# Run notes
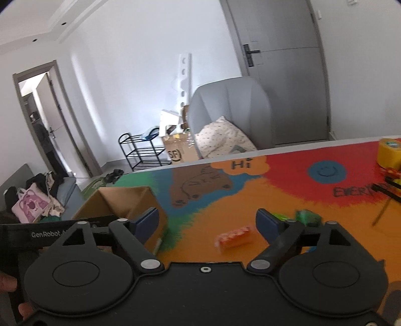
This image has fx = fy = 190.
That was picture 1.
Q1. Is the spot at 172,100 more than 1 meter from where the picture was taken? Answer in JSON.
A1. {"answer": true}

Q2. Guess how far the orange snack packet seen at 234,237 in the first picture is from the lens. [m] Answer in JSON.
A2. {"answer_m": 0.27}

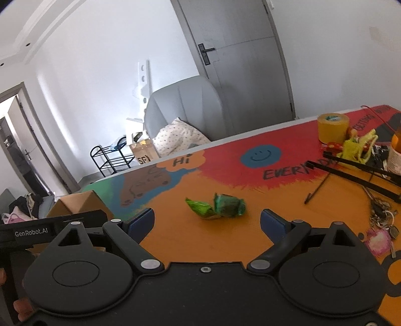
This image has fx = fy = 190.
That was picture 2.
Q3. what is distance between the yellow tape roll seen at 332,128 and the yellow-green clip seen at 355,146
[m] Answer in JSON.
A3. {"answer_m": 0.08}

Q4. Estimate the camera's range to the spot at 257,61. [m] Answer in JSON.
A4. {"answer_m": 1.60}

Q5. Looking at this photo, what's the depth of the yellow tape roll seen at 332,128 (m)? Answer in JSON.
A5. {"answer_m": 0.33}

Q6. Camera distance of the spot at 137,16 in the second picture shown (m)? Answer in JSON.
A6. {"answer_m": 1.39}

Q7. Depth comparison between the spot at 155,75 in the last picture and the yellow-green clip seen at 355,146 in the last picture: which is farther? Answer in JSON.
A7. {"answer": "spot at 155,75 in the last picture"}

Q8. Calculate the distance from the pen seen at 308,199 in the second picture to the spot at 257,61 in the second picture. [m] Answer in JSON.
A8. {"answer_m": 1.76}

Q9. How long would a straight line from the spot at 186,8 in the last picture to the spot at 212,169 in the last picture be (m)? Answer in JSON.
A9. {"answer_m": 1.80}

